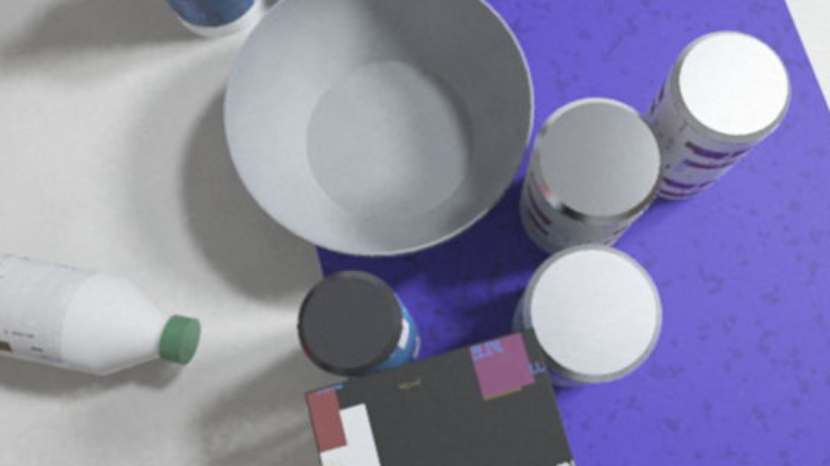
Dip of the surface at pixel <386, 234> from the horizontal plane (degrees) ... 46 deg
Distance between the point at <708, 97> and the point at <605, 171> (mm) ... 68 millimetres
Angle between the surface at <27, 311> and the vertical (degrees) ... 86 deg
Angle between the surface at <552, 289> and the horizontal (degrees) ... 0 deg
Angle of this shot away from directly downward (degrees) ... 13 deg
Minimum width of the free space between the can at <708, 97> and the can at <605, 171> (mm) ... 12 millimetres
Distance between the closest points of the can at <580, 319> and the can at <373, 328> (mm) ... 62 millimetres
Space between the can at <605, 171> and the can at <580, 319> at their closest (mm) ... 11 millimetres
